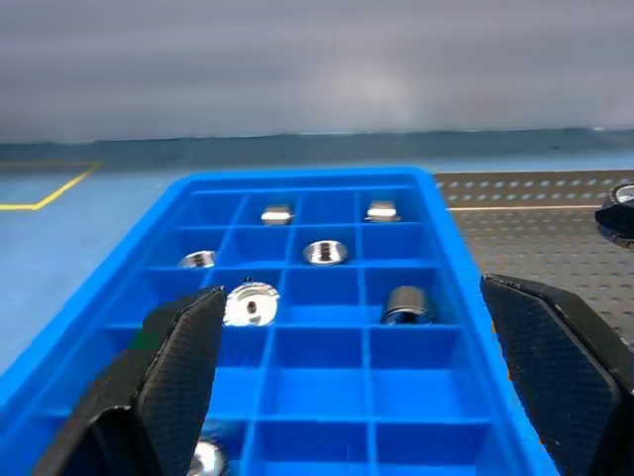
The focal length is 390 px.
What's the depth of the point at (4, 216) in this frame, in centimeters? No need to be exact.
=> Maybe 50 cm.
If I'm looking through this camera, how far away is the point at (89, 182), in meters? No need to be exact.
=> 0.59 m or so.
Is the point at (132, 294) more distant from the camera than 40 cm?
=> no
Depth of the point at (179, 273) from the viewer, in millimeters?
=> Close to 290 mm.
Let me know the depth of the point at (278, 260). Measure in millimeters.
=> Depth: 342 mm.
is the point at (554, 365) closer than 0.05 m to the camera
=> no
